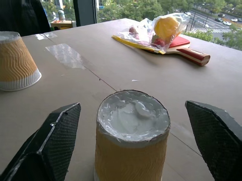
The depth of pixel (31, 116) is 22.5 cm.
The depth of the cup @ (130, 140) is 8.9 cm.
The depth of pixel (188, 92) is 26.7 cm.
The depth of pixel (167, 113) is 10.6 cm.
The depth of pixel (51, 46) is 45.0 cm.
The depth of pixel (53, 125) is 6.8 cm.
